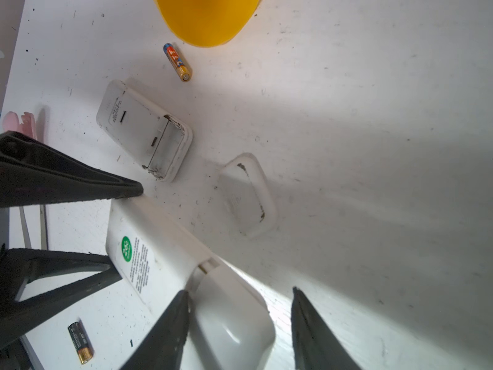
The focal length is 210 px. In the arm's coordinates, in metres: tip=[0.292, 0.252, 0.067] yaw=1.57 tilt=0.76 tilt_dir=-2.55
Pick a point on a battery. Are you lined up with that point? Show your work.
Battery: at (171, 53)
Going straight down, the gripper lands at: (238, 300)
Gap right in the image ≈ -0.091 m
Gap up in the image ≈ 0.175 m
Image right, in the arm's axes = (cos(yaw), sin(yaw)) = (cos(1.57), sin(1.57)) = (0.001, 1.000)
Image up, in the arm's axes = (-sin(yaw), cos(yaw)) = (-1.000, 0.001)
Move = gap right × image right + gap up × image up = -0.091 × (0.001, 1.000) + 0.175 × (-1.000, 0.001) = (-0.175, -0.091) m
New position = tip + move = (0.292, 0.252) + (-0.175, -0.091) = (0.117, 0.161) m
Length of the move = √((-0.175)² + (-0.091)²) = 0.197 m
Lined up (within 0.02 m)? 0.197 ≥ 0.02, so no
